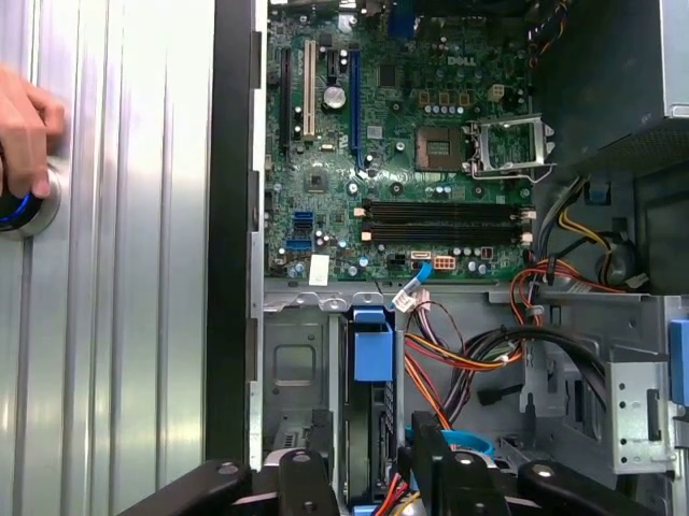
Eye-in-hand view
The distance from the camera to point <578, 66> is 13.2 in.
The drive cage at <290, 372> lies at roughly 15.2 in from the camera.
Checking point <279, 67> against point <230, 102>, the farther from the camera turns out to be point <279, 67>.
